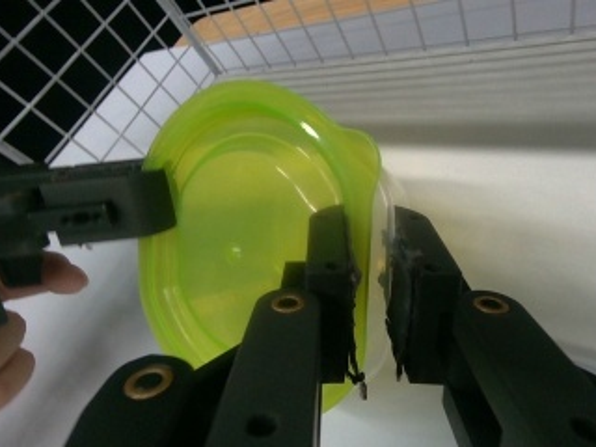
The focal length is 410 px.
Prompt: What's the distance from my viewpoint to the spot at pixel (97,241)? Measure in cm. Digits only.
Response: 14.7

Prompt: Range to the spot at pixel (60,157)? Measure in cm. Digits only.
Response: 46.0

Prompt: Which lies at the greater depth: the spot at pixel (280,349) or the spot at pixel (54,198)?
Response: spot at pixel (54,198)

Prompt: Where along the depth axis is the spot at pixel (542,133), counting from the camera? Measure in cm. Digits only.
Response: 16.6

